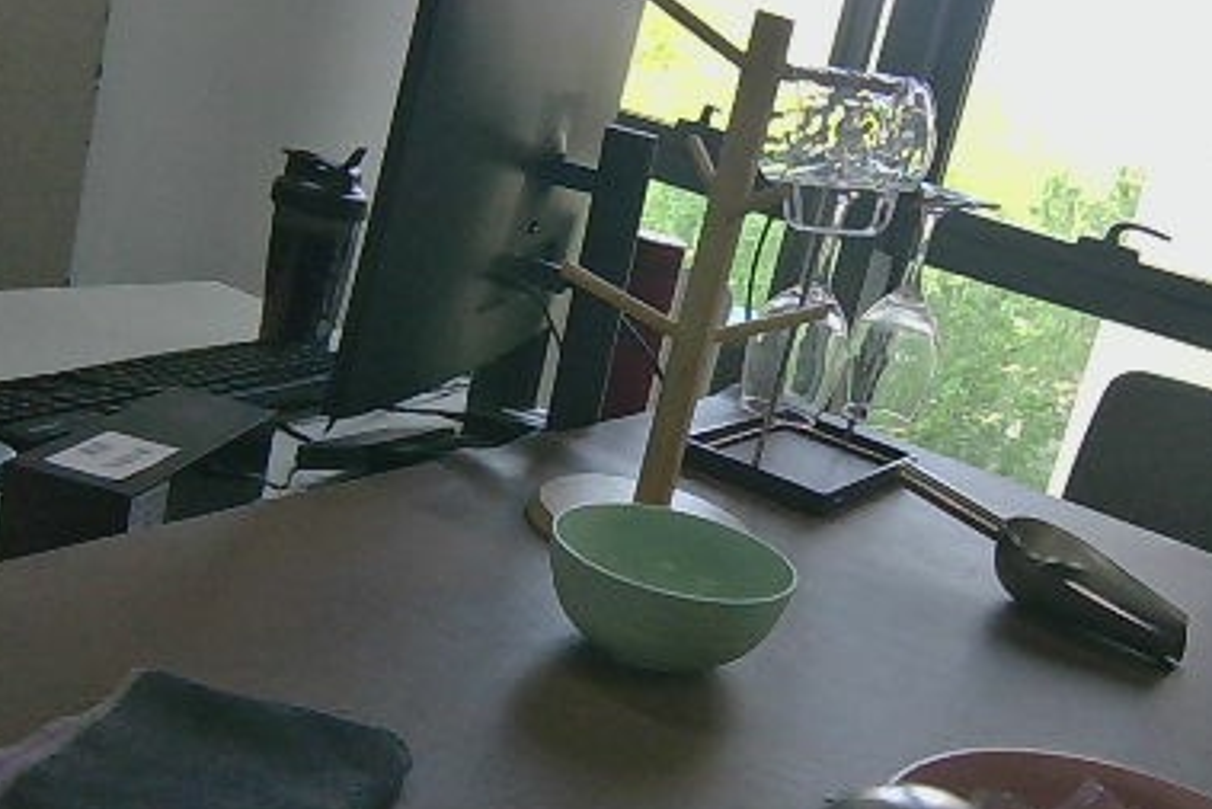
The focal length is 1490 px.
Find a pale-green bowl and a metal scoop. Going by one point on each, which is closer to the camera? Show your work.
Pale-green bowl: pixel (673, 621), depth ≈ 73.2 cm
Metal scoop: pixel (1056, 573), depth ≈ 99.7 cm
Compare the depths: 73.2 < 99.7
Closer: pale-green bowl
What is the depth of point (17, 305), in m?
1.44
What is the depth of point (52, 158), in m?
2.21
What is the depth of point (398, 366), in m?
1.00
